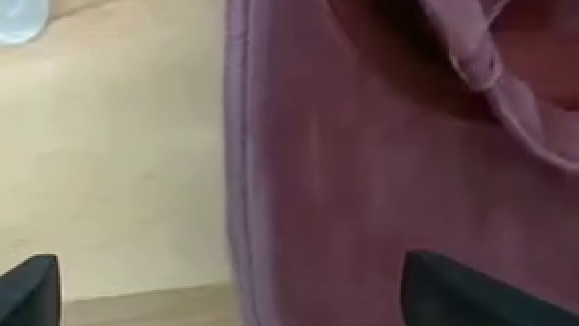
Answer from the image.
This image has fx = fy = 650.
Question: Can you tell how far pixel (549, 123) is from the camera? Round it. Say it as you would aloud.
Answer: Six inches.

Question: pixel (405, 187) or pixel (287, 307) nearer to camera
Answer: Pixel (287, 307).

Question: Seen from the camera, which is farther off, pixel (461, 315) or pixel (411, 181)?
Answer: Pixel (411, 181).

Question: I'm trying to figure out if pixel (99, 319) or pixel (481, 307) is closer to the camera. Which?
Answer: Pixel (481, 307).

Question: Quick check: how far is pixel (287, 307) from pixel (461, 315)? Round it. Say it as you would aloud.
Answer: Two inches.

